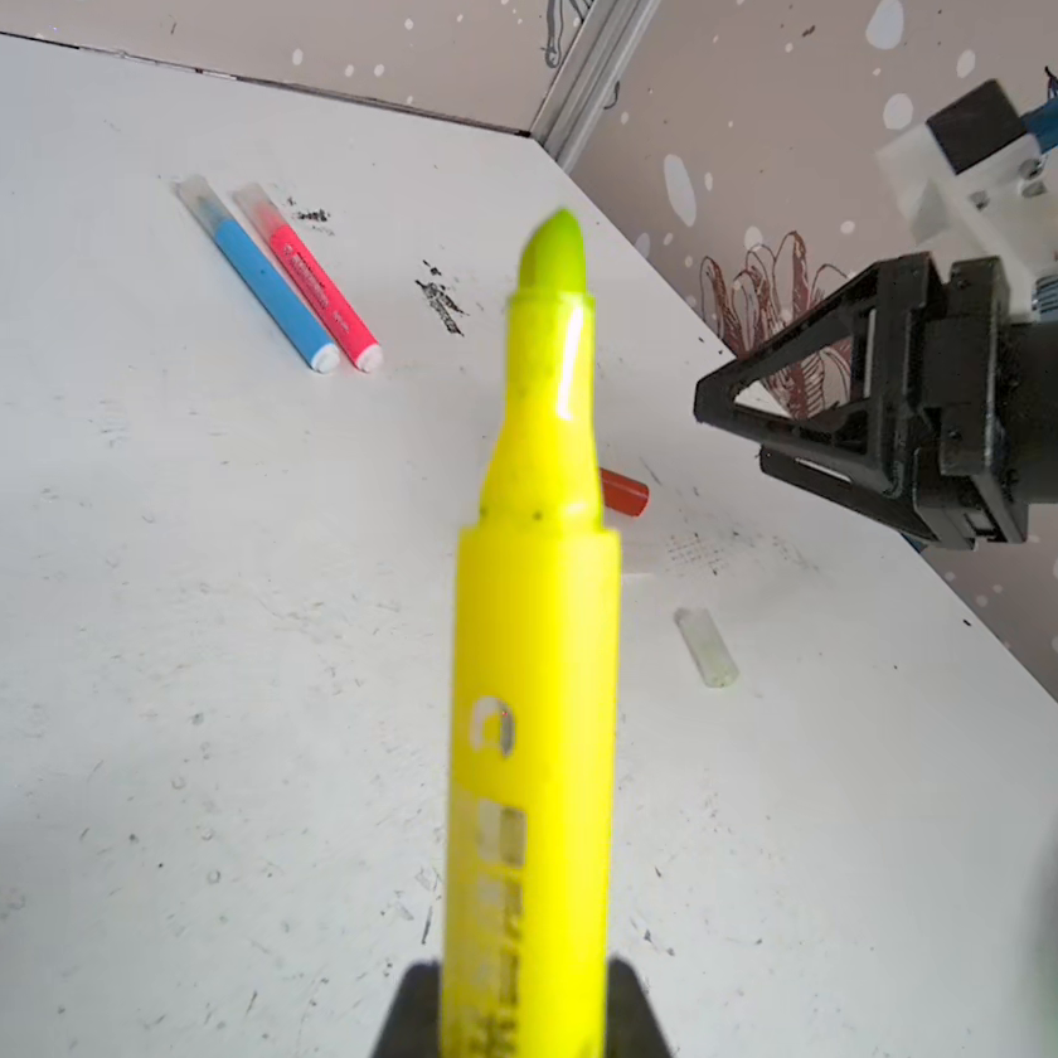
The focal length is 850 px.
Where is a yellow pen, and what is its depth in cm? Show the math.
Location: (538, 549)
Edges: (451, 747), (613, 752)
Apparent size = √((613 - 451)² + (752 - 747)²) = 162 px
True size ≈ 1.4 cm
Depth = focal length × true size / apparent size = 850 × 1.4 / 162 = 7.3 cm
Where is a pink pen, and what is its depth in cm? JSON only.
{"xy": [295, 261], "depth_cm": 45.2}
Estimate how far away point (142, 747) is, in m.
0.26
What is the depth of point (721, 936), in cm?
32.1
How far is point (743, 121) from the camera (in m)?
0.73
